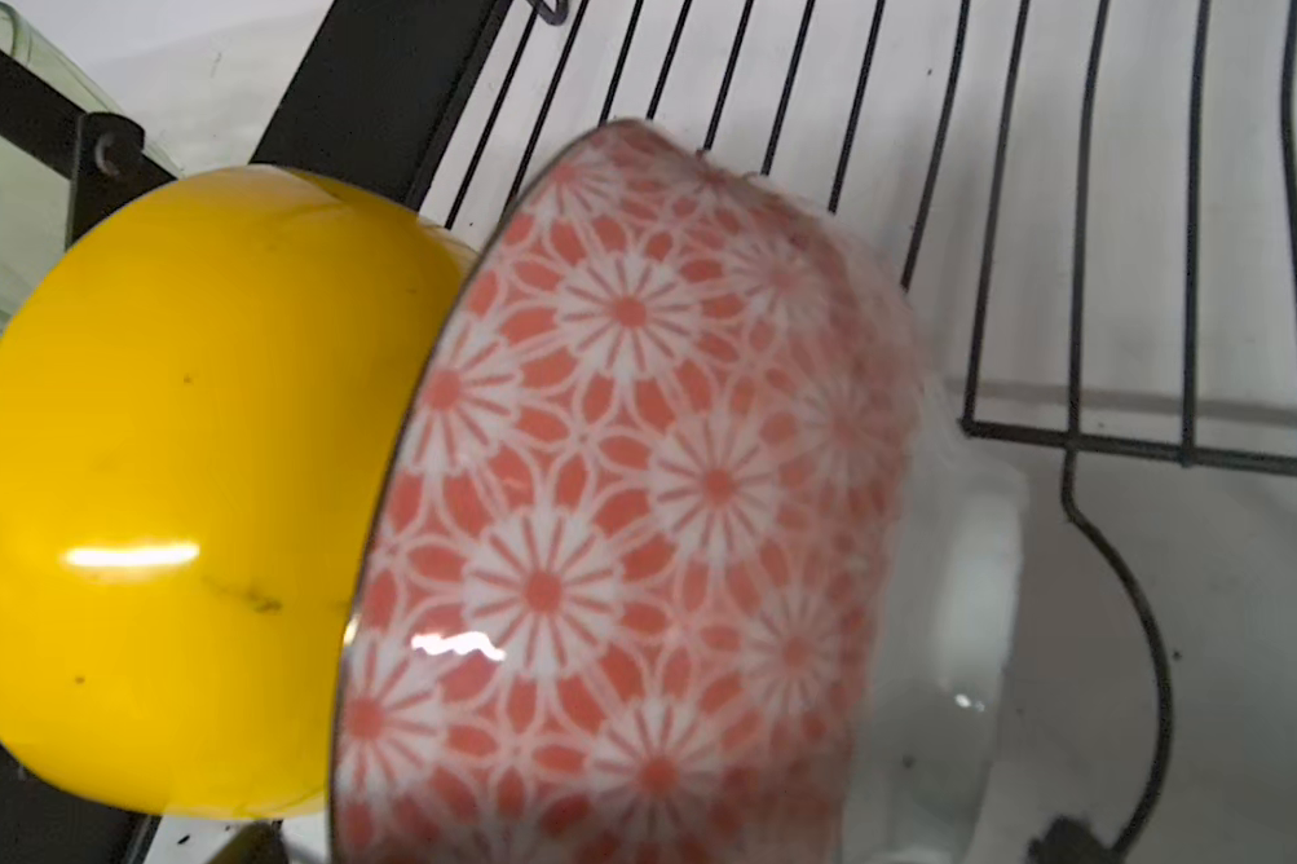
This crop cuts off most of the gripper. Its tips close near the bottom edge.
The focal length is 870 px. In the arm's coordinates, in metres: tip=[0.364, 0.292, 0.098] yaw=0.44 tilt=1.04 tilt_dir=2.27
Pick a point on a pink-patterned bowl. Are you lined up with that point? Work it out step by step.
Pink-patterned bowl: pixel (634, 543)
Where the gripper would land if it went straight down: (651, 861)
Gap right in the picture: about 0.011 m
Gap up in the picture: about 0.023 m
Picture right, in the arm's axes = (cos(yaw), sin(yaw)) = (cos(0.44), sin(0.44)) = (0.905, 0.426)
Picture up, in the arm's axes = (-sin(yaw), cos(yaw)) = (-0.426, 0.905)
Move = gap right * picture right + gap up * picture up = 0.011 * (0.905, 0.426) + 0.023 * (-0.426, 0.905) = (0.000, 0.026) m
Target = tip + move = (0.364, 0.292) + (0.000, 0.026) = (0.364, 0.318) m
Distance to move = sqrt(0.000^2 + 0.026^2) = 0.026 m
Lined up (within 0.02 m)? 0.026 >= 0.02, so no
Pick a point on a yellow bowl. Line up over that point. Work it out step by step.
Yellow bowl: pixel (175, 489)
Where the gripper would land if it went straight down: (651, 861)
Gap right in the picture: about -0.059 m
Gap up in the picture: about 0.041 m
Picture right, in the arm's axes = (cos(yaw), sin(yaw)) = (cos(0.44), sin(0.44)) = (0.905, 0.426)
Picture up, in the arm's axes = (-sin(yaw), cos(yaw)) = (-0.426, 0.905)
Move = gap right * picture right + gap up * picture up = -0.059 * (0.905, 0.426) + 0.041 * (-0.426, 0.905) = (-0.071, 0.012) m
Target = tip + move = (0.364, 0.292) + (-0.071, 0.012) = (0.293, 0.304) m
Distance to move = sqrt((-0.071)^2 + 0.012^2) = 0.072 m
Lined up before the move (within 0.02 m)? 0.072 >= 0.02, so no
